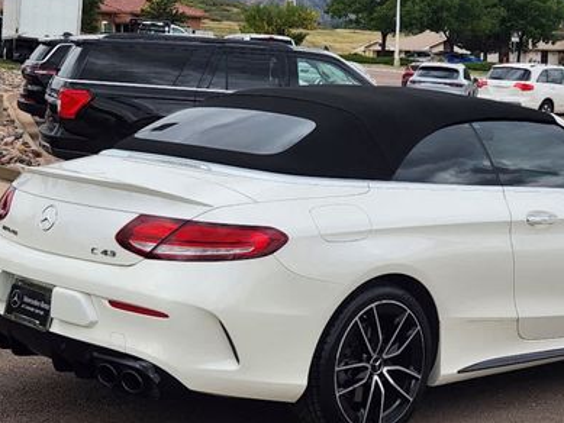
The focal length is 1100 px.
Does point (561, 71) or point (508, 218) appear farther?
point (561, 71)

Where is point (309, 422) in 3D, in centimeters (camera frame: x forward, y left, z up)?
(467, -12, -90)

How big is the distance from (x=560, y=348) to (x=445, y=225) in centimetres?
108

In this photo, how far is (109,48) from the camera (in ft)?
40.0

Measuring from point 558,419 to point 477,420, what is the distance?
0.40m

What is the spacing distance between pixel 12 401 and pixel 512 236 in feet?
8.20

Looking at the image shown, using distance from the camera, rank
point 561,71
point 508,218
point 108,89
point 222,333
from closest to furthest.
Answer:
point 222,333, point 508,218, point 108,89, point 561,71

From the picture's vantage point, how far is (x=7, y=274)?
4.80 metres

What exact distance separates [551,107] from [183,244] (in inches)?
1062

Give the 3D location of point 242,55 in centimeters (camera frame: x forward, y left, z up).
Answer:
(1239, 44, 176)

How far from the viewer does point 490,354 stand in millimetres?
5154

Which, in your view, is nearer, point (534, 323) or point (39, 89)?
point (534, 323)

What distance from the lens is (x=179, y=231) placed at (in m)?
4.34

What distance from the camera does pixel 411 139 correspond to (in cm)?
510

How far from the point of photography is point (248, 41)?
1274 centimetres

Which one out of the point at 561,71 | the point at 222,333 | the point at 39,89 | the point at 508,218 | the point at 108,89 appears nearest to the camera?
the point at 222,333

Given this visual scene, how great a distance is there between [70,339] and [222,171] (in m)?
0.96

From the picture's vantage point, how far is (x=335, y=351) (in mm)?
4505

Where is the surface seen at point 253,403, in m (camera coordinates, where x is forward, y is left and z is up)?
(5.31, 0.14, -0.93)

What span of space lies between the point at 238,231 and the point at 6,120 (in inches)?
665

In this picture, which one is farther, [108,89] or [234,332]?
[108,89]

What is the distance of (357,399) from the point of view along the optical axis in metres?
4.69

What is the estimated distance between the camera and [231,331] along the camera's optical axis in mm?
4278
